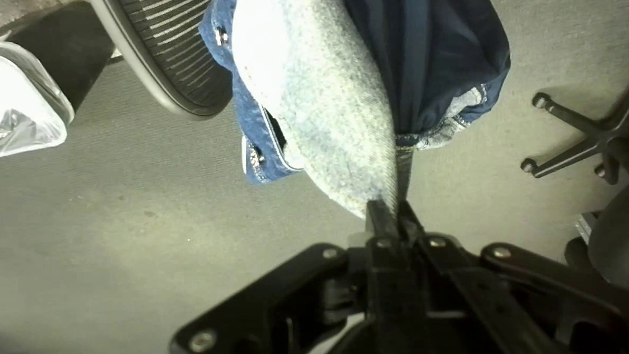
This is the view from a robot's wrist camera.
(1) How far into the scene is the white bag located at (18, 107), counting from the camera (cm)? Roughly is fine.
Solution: It's roughly 106 cm from the lens.
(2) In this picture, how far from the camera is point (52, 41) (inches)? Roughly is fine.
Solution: 43 in from the camera.
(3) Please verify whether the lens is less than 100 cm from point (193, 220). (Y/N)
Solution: N
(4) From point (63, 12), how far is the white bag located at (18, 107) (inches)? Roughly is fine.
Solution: Best guess: 14 in.
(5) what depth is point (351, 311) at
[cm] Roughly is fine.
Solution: Approximately 13 cm.
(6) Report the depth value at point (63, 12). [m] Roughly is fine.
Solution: Looks like 1.22 m.
